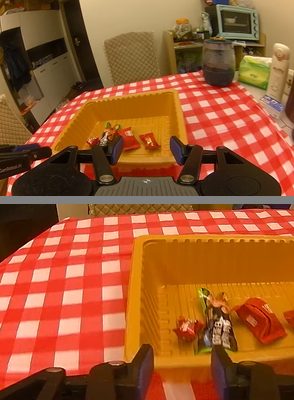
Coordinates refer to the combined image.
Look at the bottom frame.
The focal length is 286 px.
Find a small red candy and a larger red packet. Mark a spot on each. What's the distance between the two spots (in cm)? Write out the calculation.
Small red candy: pixel (188, 328), depth ≈ 30.4 cm
Larger red packet: pixel (261, 319), depth ≈ 31.5 cm
Offset in the image plane ≈ 8.3 cm
Depth offset = 31.5 − 30.4 = 1.1 cm
Distance = √(offset in the image plane² + depth offset²) = √(8.3² + 1.1²) = 8.4 cm
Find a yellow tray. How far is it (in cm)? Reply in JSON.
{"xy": [293, 354], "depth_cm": 22.1}
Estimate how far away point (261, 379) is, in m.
0.089
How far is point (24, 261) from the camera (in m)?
0.424
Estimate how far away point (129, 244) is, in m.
0.479
